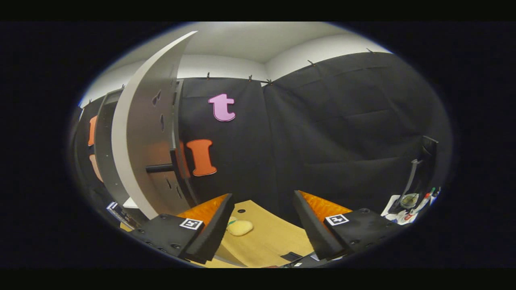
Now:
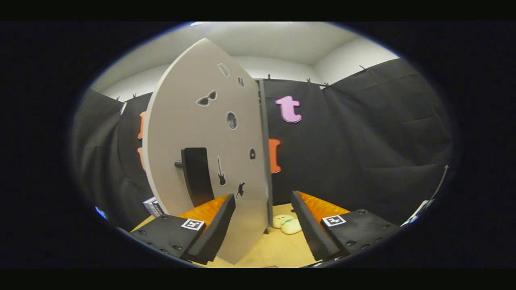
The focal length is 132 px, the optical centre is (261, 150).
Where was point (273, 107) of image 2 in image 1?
[205, 106]
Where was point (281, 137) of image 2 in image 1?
[212, 137]
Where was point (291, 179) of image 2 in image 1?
[228, 180]
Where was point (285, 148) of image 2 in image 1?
[218, 148]
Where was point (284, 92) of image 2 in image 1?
[219, 91]
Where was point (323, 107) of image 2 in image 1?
[260, 104]
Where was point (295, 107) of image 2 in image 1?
[229, 105]
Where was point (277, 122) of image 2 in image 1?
[207, 122]
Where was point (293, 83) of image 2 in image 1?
[232, 81]
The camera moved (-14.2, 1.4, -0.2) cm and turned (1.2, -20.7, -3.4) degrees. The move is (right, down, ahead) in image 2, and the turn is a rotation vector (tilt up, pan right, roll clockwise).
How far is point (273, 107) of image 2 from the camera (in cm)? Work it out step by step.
In image 1: (205, 106)
Lens distortion: too large to triangulate
Estimated depth ≈ 95.4 cm
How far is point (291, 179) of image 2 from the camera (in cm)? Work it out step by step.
In image 1: (228, 180)
Lens distortion: too large to triangulate
Estimated depth ≈ 97.4 cm
